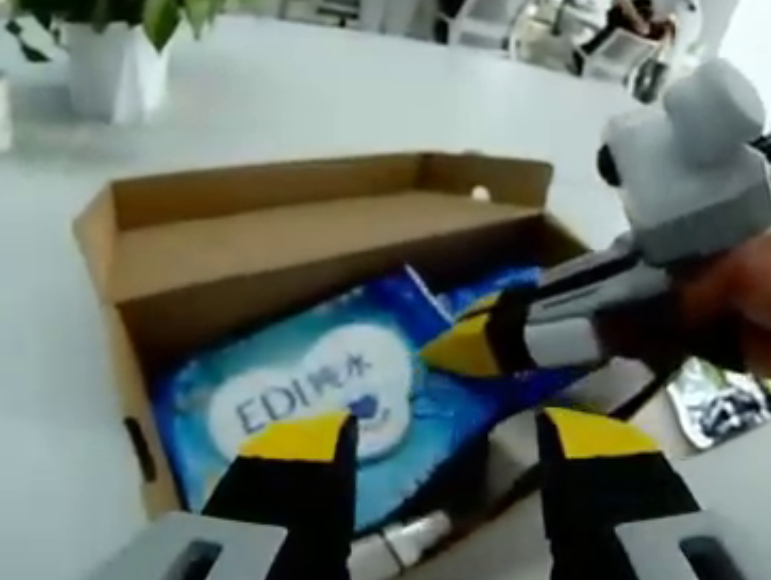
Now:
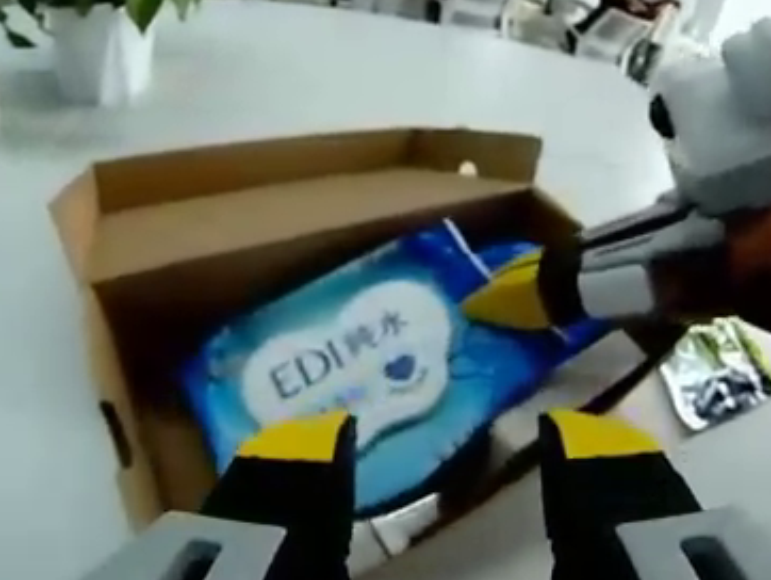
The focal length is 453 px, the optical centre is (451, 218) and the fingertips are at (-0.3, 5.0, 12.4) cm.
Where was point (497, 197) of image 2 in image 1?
[509, 222]
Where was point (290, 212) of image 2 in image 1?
[305, 235]
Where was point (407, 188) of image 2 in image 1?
[420, 213]
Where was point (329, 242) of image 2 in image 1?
[340, 268]
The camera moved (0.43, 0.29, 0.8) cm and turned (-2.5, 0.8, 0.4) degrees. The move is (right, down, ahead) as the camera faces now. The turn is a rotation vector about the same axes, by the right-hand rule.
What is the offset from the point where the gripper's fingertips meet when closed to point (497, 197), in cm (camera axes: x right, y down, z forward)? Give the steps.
In image 1: (509, 222)
Lens distortion: small
Corrected for the turn = (509, 222) rotated by (2.5, -0.8, -0.4) degrees = (503, 202)
Disparity in x = 503 - 497 = 6 px, too small to triangulate
Depth: about 30.2 cm
Right of the camera = (x - centre x) * depth / focal length = (497 - 451) * 30.2 / 453 = 3.1 cm
Down from the camera = (y - centre y) * depth / focal length = (197 - 218) * 30.2 / 453 = -1.4 cm
From the fingertips = (right, down, depth) - fingertips = (3.1, -1.4, 30.2) - (-0.3, 5.0, 12.4) = (3.4, -6.4, 17.8) cm
Would closing now pinch that exact spot? no
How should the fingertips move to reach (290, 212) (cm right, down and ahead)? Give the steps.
In image 1: (305, 235)
Lens distortion: too large to triangulate
Depth: about 26.4 cm
Right of the camera: about -9.8 cm
Down from the camera: about -0.4 cm
From the fingertips = (right, down, depth) - fingertips = (-9.8, -0.4, 26.4) - (-0.3, 5.0, 12.4) = (-9.5, -5.4, 14.0) cm
Would closing now pinch that exact spot? no
